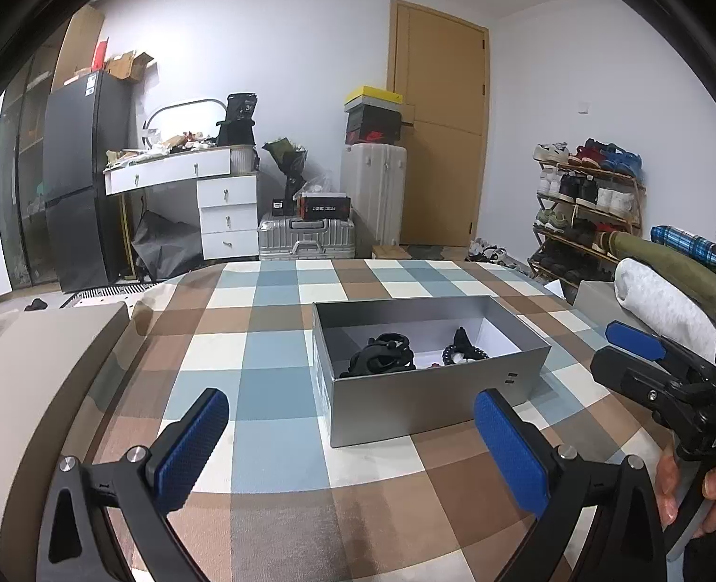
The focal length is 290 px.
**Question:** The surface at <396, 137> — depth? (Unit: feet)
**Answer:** The camera is 5ft from the surface at <396, 137>.

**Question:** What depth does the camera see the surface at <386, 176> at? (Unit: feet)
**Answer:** I'd estimate 5ft.

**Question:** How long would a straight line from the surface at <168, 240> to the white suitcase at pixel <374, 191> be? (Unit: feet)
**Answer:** Close to 4ft.

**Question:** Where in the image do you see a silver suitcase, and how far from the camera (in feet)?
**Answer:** <306, 235>, 4ft

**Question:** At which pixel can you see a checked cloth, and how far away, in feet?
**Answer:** <280, 346>, 1ft

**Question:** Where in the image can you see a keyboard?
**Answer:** I'd need a view that shows the keyboard, and this one doesn't.

